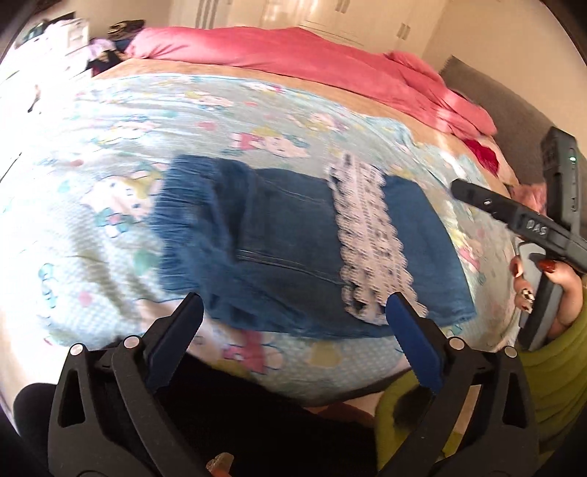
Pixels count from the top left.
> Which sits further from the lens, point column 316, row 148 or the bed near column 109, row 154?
Of the bed near column 109, row 154 and point column 316, row 148, the more distant from the viewpoint is point column 316, row 148.
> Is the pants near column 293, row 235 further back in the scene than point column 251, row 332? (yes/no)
yes
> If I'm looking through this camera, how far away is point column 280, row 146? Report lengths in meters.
In camera coordinates, point column 280, row 146 has a depth of 0.318 meters.
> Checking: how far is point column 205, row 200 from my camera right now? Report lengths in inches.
From where the picture was taken, point column 205, row 200 is about 6.1 inches away.
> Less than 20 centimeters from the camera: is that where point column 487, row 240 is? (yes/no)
no
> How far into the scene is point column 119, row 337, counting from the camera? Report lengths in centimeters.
The z-distance from the camera to point column 119, row 337 is 11.7 centimeters.
